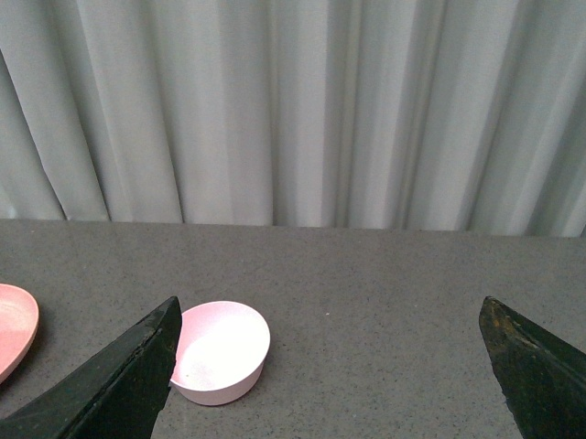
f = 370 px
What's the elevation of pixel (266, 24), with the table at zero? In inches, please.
13.6 inches
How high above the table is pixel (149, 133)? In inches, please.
7.2 inches
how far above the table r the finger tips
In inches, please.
11.5 inches
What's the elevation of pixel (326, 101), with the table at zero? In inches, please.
9.3 inches
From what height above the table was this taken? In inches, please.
14.3 inches
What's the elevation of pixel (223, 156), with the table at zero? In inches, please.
5.6 inches
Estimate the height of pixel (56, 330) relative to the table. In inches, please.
0.0 inches
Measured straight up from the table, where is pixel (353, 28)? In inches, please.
13.4 inches
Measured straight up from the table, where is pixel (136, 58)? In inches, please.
11.8 inches
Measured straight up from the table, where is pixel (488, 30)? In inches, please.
13.4 inches
